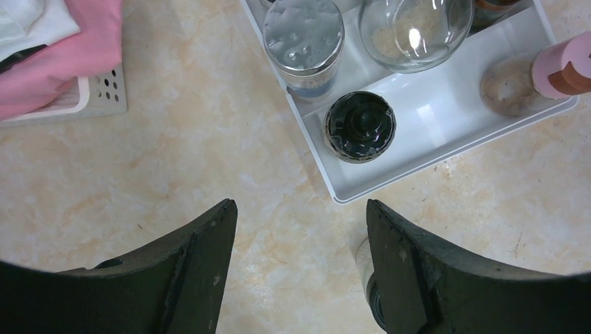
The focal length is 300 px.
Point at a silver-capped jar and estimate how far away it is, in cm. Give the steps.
Pixel: (302, 27)
Edge pixels: (265, 50), (341, 50)
Span in pixels = 341 - 265 = 76 px
Actual span ≈ 5.3 cm
Distance = focal length · actual span / span in pixels = 300 · 5.3 / 76 = 20.9 cm
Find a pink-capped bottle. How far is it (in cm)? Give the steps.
Pixel: (530, 81)
Edge pixels: (532, 53), (550, 107)
Span in pixels = √((550 - 532)² + (107 - 53)²) = 57 px
Actual span ≈ 5.4 cm
Distance = focal length · actual span / span in pixels = 300 · 5.4 / 57 = 28.4 cm
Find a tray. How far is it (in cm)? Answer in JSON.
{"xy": [446, 121], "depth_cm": 34.9}
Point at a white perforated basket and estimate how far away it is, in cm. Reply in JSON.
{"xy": [95, 97], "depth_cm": 31.4}
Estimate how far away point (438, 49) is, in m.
0.26
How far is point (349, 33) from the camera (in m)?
0.35
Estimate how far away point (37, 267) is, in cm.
40.4
